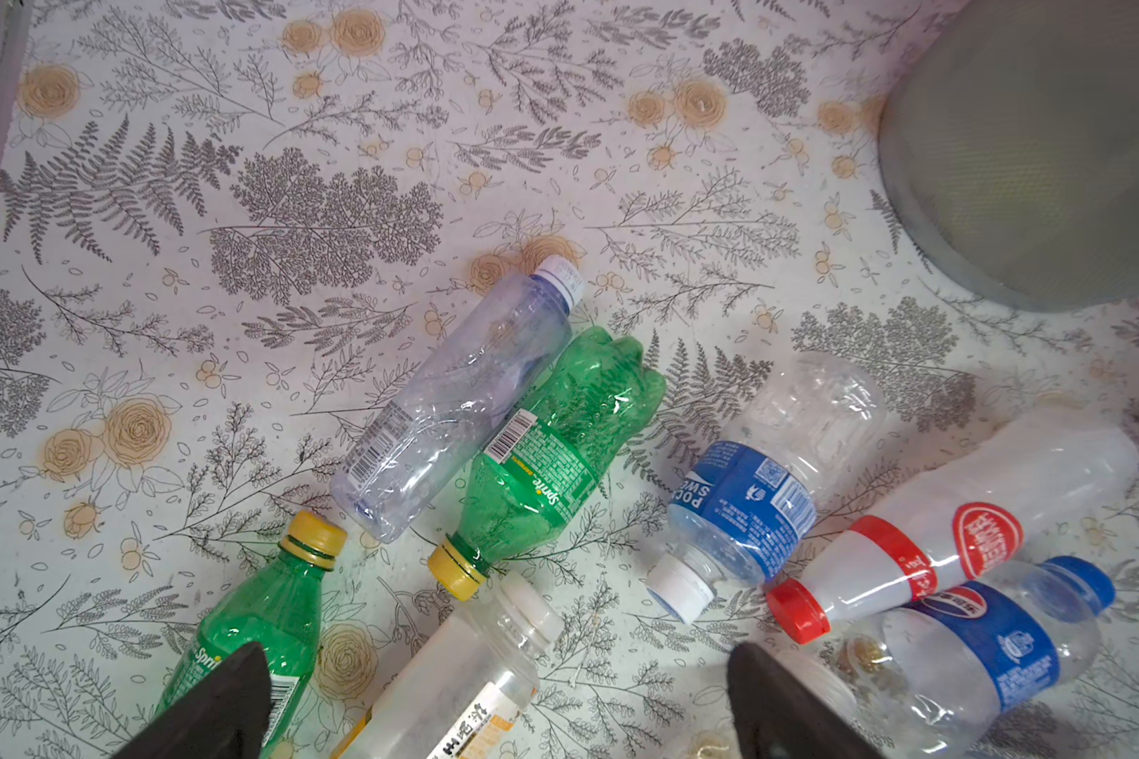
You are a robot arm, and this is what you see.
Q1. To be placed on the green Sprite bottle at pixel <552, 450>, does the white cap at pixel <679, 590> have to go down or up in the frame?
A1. up

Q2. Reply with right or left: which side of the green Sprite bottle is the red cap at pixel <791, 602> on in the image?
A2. right

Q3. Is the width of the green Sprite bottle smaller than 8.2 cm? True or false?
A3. true

